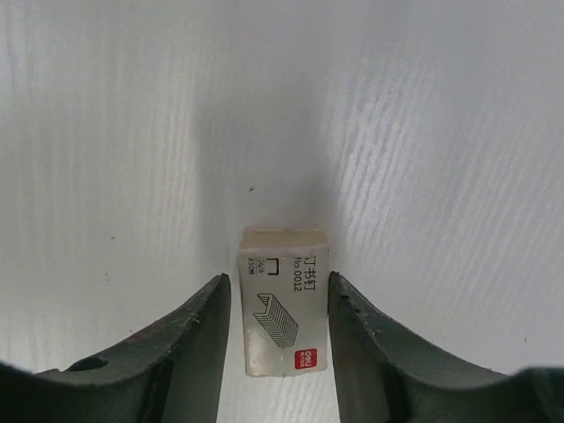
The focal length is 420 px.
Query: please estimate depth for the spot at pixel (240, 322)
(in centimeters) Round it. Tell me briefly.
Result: It's about 16cm away.
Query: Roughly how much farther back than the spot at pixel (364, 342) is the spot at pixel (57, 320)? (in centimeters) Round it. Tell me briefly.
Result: It's 7cm farther away.
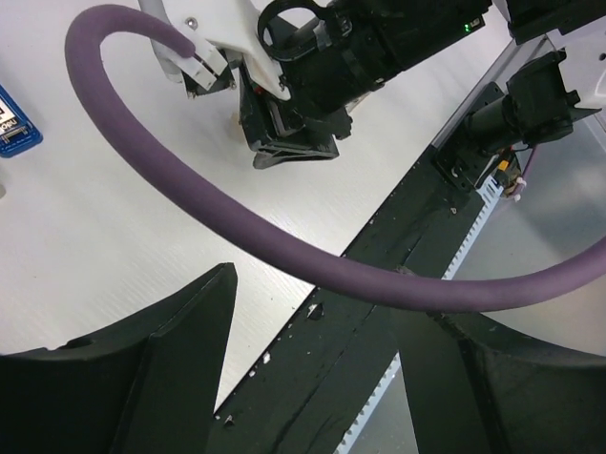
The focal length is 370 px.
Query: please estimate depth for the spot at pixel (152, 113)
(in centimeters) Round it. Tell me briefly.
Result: It's about 34cm away.
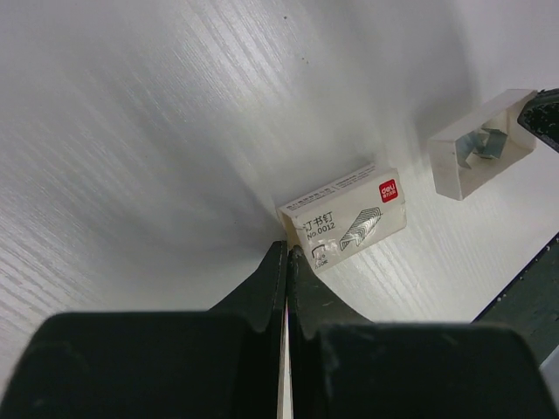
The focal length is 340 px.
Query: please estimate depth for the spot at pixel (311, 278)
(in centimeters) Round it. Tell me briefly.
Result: It's about 10cm away.
